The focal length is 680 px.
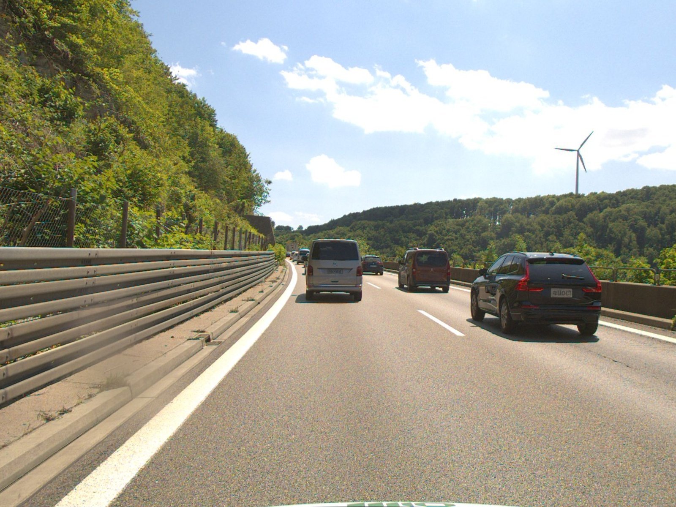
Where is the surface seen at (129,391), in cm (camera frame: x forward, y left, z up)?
(715, 215, -136)

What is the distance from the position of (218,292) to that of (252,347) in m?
6.12

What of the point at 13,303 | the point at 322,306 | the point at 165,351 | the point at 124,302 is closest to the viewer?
the point at 13,303

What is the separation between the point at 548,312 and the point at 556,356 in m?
2.12

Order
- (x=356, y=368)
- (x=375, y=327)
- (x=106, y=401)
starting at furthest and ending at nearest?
(x=375, y=327) → (x=356, y=368) → (x=106, y=401)

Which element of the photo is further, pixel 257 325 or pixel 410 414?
pixel 257 325

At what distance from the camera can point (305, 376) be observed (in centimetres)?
843

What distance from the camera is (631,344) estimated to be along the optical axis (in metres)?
12.4

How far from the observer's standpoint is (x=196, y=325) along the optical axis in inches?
518

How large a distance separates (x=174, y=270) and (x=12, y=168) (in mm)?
3526

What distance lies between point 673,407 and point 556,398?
3.85 ft

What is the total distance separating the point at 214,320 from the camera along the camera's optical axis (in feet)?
46.7

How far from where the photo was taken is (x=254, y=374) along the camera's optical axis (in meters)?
8.73

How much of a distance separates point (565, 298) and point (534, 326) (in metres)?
0.89

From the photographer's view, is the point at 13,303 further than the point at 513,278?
No

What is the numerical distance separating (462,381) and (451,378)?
29 centimetres

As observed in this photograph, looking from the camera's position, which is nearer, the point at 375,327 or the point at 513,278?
the point at 513,278

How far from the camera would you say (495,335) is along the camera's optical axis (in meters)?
13.3

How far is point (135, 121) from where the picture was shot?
84.0ft

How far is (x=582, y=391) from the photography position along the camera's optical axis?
25.7 ft

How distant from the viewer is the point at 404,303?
21.5 metres

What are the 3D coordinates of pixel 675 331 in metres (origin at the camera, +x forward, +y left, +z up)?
(14.11, -7.11, -1.56)

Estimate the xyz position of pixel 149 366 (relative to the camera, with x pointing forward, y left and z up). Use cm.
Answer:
(865, 236, -134)
